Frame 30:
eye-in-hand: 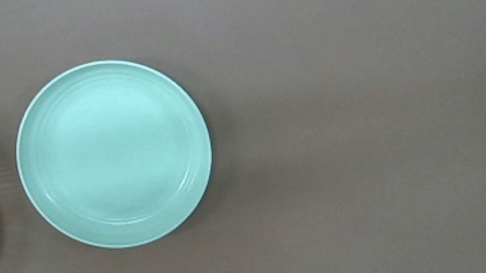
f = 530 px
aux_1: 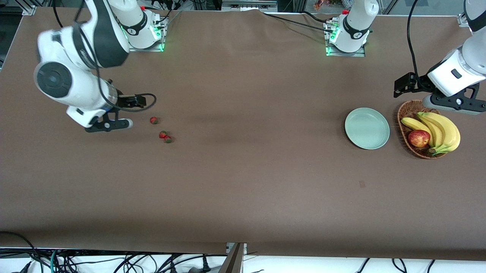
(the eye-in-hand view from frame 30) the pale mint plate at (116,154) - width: 0.20 m
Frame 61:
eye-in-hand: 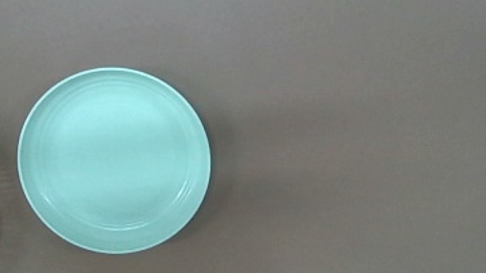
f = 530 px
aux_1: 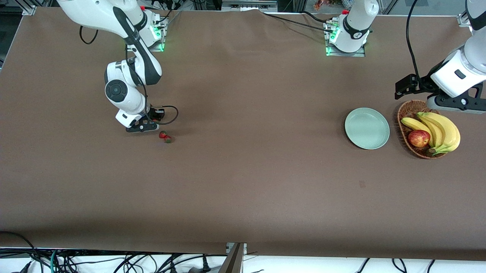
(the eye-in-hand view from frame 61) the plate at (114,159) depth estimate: 0.56 m
